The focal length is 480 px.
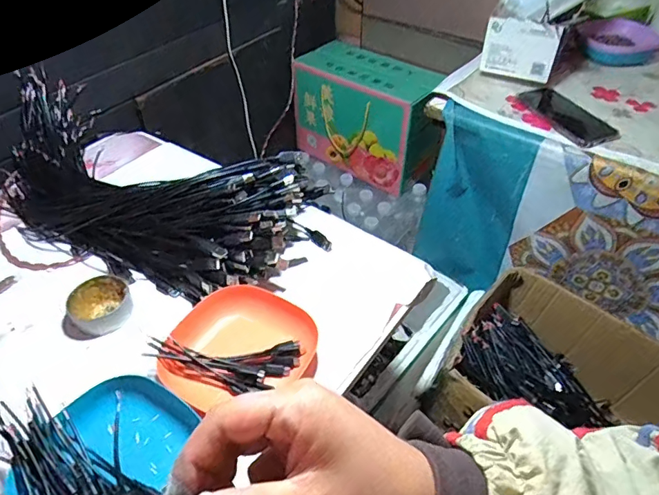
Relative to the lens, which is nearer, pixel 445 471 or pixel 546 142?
pixel 445 471

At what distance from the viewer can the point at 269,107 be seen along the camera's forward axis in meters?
1.065

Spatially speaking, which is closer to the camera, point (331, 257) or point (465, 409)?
point (331, 257)

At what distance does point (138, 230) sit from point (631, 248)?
70.8 cm

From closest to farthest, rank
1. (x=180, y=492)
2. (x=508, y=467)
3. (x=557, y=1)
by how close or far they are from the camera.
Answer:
(x=180, y=492)
(x=508, y=467)
(x=557, y=1)

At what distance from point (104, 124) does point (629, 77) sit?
89.3 cm

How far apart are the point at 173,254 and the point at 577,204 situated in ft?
1.947

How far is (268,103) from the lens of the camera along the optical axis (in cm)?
106.0

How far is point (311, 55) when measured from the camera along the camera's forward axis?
1.087m

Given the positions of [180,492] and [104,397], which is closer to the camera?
[180,492]

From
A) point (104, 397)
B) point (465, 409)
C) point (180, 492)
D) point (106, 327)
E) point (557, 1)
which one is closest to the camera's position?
point (180, 492)

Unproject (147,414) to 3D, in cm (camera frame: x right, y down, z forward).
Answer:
(-16.8, 15.4, 44.2)

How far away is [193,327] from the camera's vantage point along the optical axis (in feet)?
1.600

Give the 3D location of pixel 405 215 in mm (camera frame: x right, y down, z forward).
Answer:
(181, -77, 1150)

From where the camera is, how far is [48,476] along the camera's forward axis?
380 mm

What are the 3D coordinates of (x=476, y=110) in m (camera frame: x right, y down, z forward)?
(0.235, -0.219, 0.769)

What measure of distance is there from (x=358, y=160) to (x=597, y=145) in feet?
1.717

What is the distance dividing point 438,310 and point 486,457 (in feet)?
2.032

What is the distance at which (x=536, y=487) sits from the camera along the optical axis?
25.0cm

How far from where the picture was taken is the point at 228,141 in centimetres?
100.0

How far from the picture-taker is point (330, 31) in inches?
44.54

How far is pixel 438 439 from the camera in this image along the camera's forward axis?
28.9cm

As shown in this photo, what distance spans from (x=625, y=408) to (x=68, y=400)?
0.854 metres
